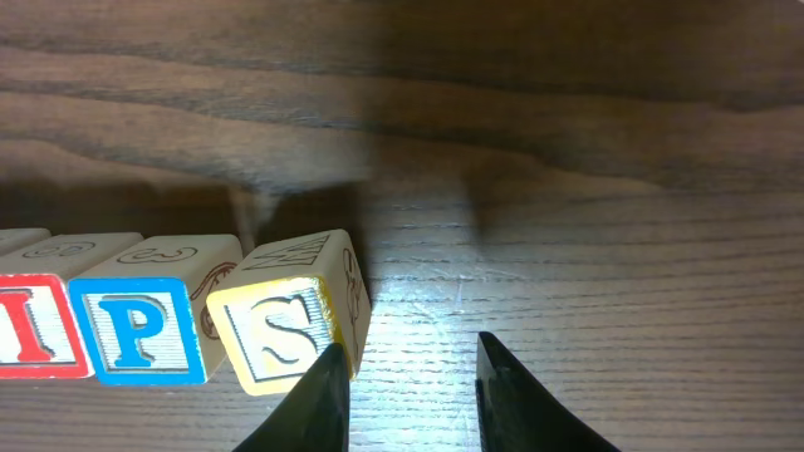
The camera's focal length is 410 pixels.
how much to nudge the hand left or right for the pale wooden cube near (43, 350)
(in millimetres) To be in line with the pale wooden cube near (43, 350), the fingertips should slide 89 mm to the left.
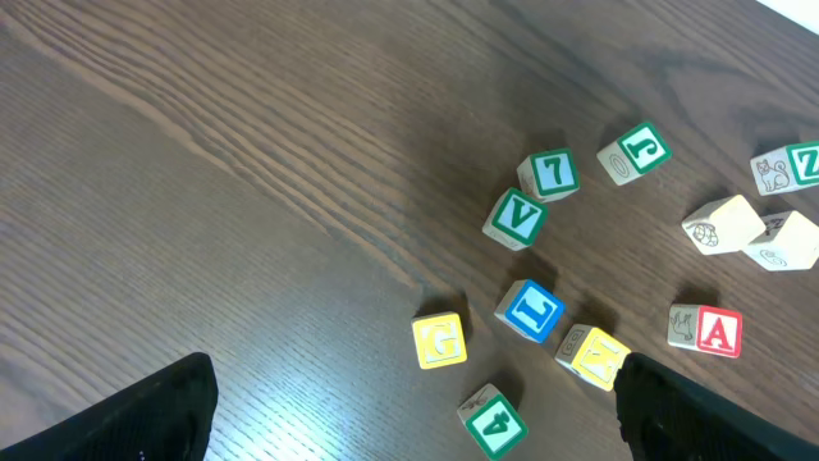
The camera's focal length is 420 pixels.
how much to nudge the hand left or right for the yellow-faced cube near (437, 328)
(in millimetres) To be in line with the yellow-faced cube near (437, 328), the fingertips should slide 16 mm to the right.
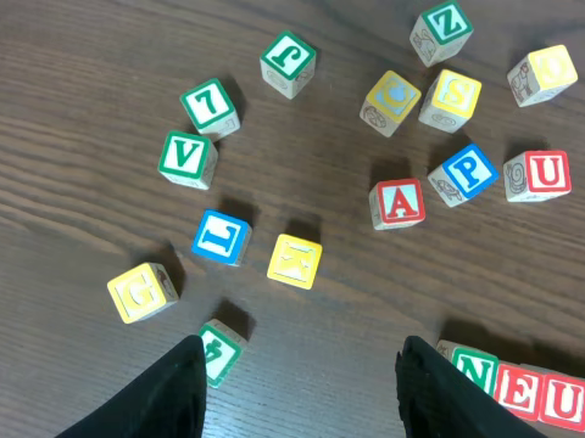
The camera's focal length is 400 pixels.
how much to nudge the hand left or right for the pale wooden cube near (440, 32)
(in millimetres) To be in line with the pale wooden cube near (440, 32), the fingertips should slide 103 mm to the right.
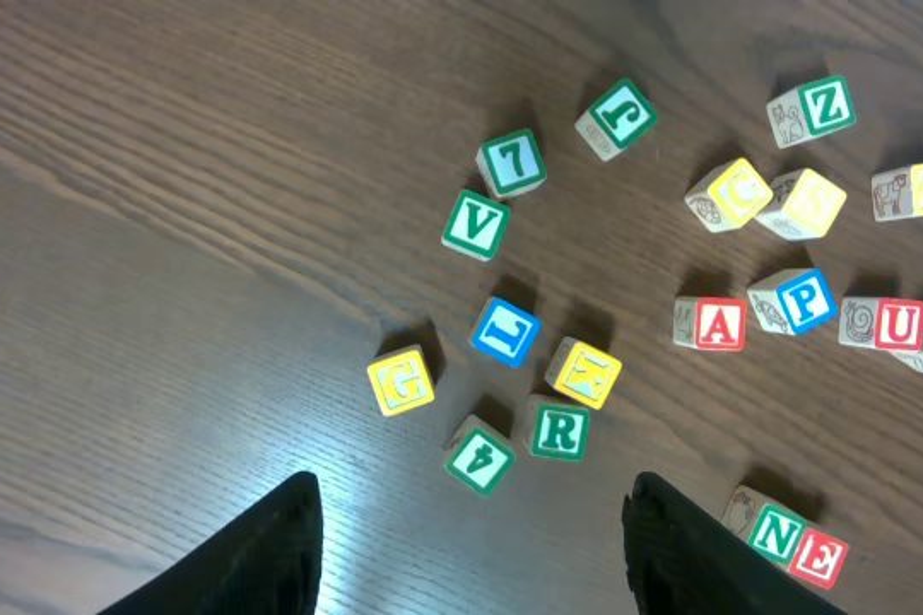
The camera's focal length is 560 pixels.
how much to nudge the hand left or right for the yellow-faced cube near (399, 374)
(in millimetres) To be in line with the yellow-faced cube near (399, 374), the fingertips should slide 38 mm to the left.
